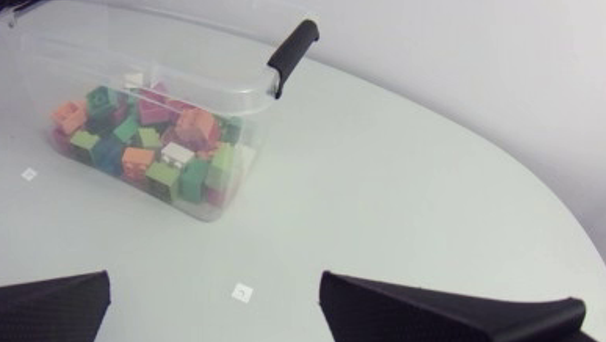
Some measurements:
The camera is separated from the container seen at [249, 99] by 21.2 centimetres.
The distance from the camera to the surface at [14, 170] is 32.0 centimetres.
The surface at [334, 60] is at a depth of 64.2 centimetres.
Relative to the surface at [309, 264], the surface at [464, 225] is further back by 9.7 centimetres.
The surface at [198, 237] sits 33.1 centimetres from the camera.
From the lens, the surface at [18, 226] is about 27.6 centimetres away.
The surface at [442, 129] appears at a camera distance of 58.6 centimetres.
Between the surface at [18, 226] and the container seen at [249, 99], the distance is 28.3 centimetres.
